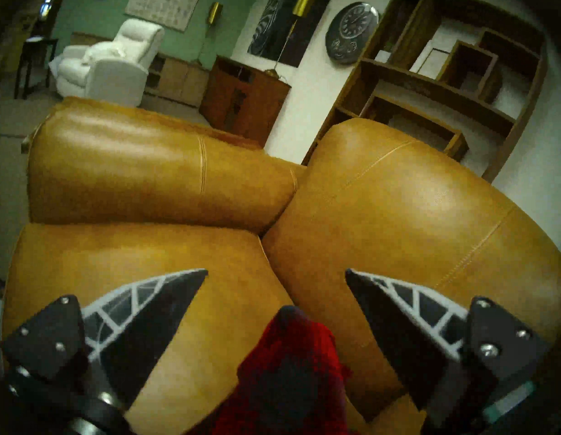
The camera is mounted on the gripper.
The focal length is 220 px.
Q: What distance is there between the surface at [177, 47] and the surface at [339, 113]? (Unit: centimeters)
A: approx. 302.1 cm
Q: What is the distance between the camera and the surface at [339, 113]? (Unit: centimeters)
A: approx. 157.4 cm
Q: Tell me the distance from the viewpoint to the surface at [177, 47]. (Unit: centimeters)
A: approx. 290.7 cm
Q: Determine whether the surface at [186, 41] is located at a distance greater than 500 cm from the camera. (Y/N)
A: N
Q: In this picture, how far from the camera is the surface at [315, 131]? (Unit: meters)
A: approx. 2.037 m
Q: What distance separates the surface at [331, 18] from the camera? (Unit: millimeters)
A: approx. 1916 mm
